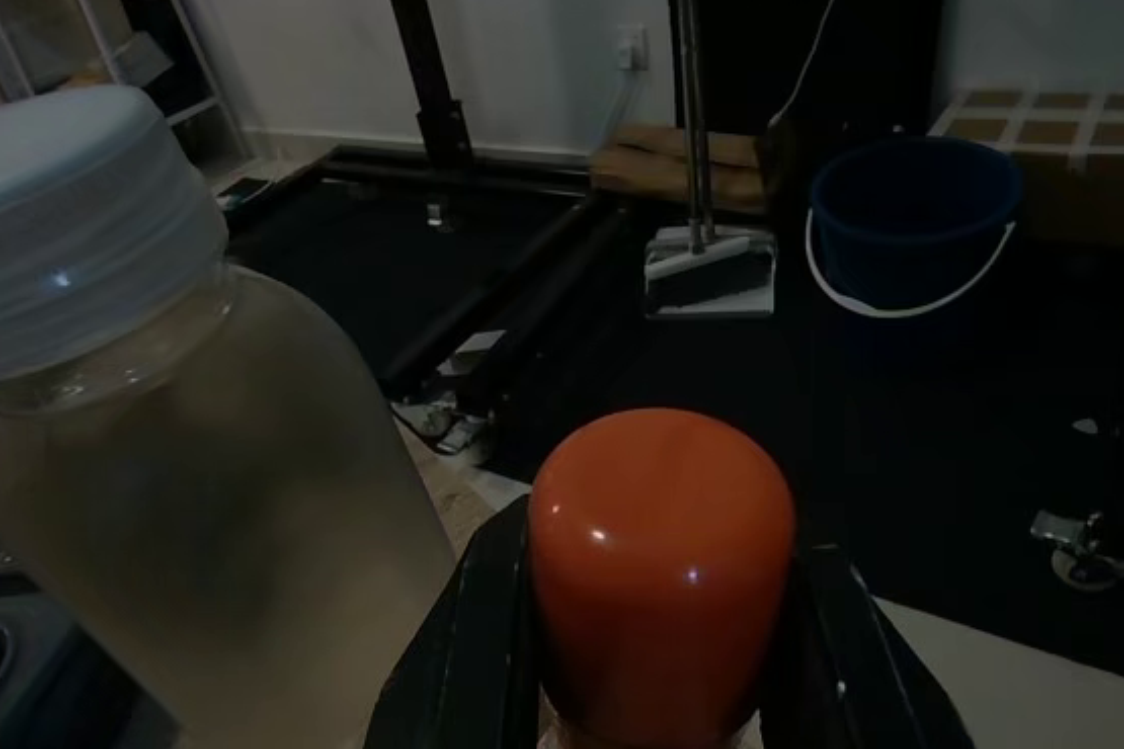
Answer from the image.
### Could you tell me how long the red-orange cap is in the real world?
about 0.035 meters

### At what distance from the camera does the red-orange cap appear?
about 0.074 meters

### How wide does the red-orange cap measure?
about 0.023 meters

